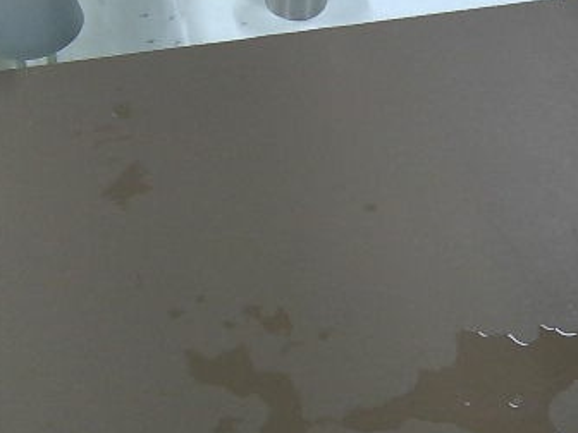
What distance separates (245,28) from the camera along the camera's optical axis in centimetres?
72.1

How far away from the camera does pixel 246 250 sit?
1.557 ft

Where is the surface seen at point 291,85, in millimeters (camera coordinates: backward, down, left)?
(-545, -88, -2)

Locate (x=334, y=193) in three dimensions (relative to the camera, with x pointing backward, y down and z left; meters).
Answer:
(-0.496, -0.014, -0.028)

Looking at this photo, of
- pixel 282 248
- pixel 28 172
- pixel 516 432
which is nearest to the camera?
pixel 516 432

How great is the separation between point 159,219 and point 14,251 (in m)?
0.082

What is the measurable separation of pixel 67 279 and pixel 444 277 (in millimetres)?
215

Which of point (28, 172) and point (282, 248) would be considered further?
point (28, 172)

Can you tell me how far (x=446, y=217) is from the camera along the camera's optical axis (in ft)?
1.586

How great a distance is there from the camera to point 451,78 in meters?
0.546

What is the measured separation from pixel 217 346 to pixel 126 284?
6.6 cm

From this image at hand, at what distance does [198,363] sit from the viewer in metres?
0.436

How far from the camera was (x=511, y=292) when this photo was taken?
45.4 cm

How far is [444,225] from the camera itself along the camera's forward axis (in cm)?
48.0

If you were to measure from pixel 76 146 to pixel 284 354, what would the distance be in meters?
0.193

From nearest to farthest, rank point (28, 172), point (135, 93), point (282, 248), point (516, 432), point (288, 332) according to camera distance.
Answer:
point (516, 432)
point (288, 332)
point (282, 248)
point (28, 172)
point (135, 93)

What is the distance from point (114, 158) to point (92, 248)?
65 mm

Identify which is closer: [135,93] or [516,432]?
[516,432]

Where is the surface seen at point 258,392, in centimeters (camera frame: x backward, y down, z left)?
(-42.6, 9.4, 1.6)

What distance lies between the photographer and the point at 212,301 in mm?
457

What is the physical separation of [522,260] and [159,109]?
25.1cm

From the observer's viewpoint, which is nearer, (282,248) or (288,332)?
(288,332)

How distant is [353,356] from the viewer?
43.5 cm
